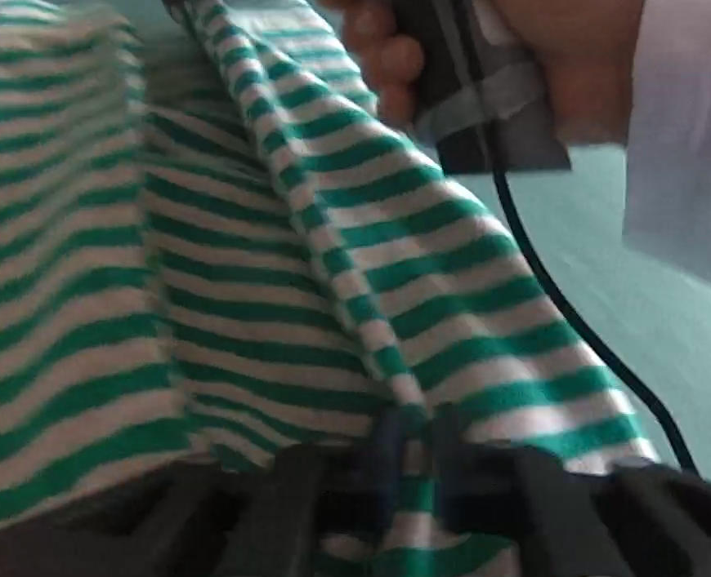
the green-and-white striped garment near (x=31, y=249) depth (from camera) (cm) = 17.4
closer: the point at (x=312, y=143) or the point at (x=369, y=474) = point at (x=369, y=474)
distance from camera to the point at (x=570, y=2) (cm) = 16.8
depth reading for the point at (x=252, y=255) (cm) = 19.4
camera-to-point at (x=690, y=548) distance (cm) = 6.3
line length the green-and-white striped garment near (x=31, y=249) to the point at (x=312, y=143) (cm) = 10.6
